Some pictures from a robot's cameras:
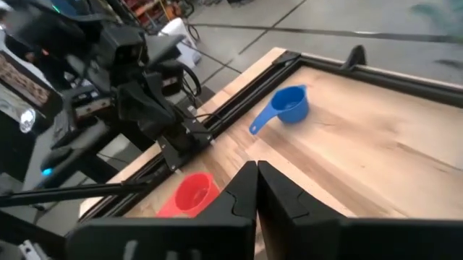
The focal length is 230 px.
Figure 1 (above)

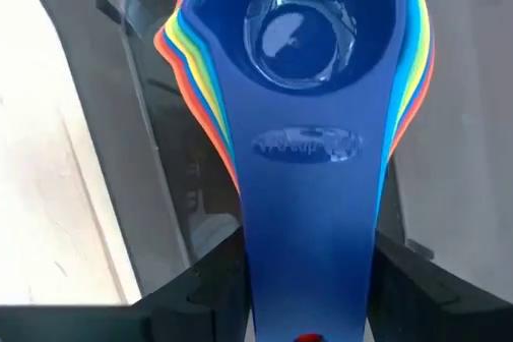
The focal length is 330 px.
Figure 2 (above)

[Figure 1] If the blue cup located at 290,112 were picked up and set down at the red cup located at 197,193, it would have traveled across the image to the left.
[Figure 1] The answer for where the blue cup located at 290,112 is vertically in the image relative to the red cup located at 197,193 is up.
